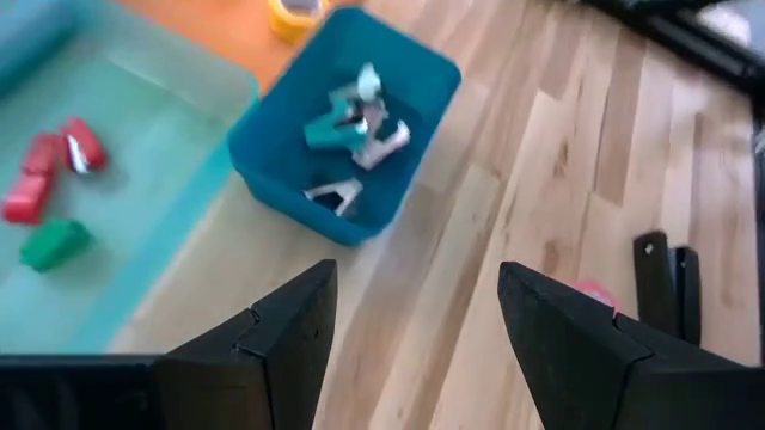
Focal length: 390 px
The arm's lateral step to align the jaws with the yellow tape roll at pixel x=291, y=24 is 102 mm to the left.
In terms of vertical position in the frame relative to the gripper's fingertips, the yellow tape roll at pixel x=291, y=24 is further up.
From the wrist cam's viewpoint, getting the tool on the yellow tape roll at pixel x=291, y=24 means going up.
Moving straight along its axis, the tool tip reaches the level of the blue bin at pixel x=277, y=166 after 234 mm.
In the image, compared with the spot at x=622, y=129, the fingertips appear lower.
